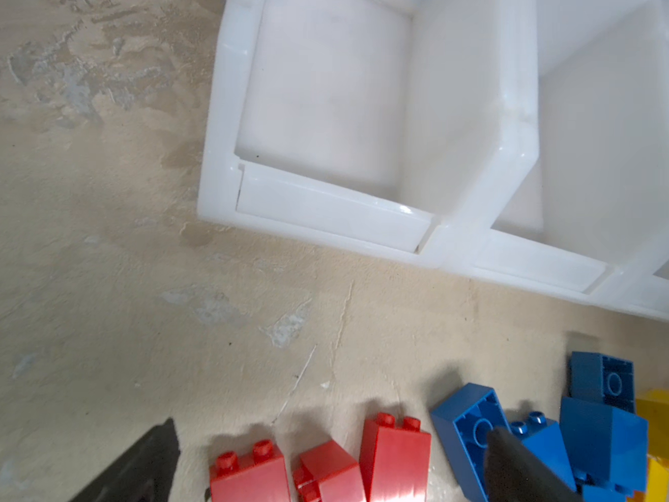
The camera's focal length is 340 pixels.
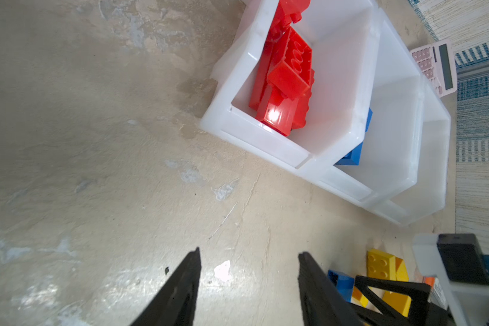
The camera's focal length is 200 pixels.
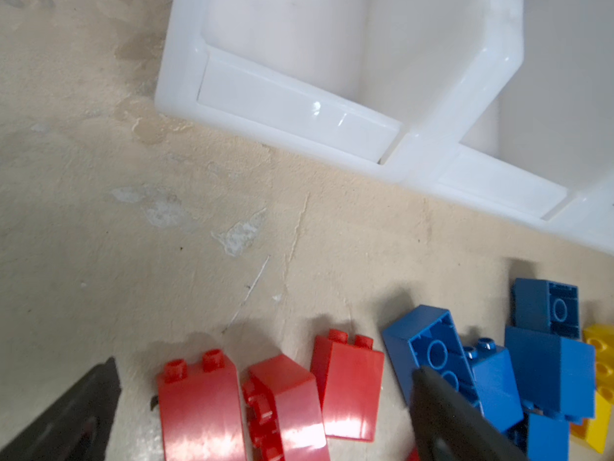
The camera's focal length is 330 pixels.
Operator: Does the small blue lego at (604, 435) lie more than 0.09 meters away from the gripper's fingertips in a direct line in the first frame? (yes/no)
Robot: yes
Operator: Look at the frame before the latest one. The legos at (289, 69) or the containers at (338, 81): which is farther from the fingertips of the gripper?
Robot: containers
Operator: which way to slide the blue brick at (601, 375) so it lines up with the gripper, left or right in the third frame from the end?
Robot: left
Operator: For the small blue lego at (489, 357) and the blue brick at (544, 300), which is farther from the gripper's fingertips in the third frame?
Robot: blue brick
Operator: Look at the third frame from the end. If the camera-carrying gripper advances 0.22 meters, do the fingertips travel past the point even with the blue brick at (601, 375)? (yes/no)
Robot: yes
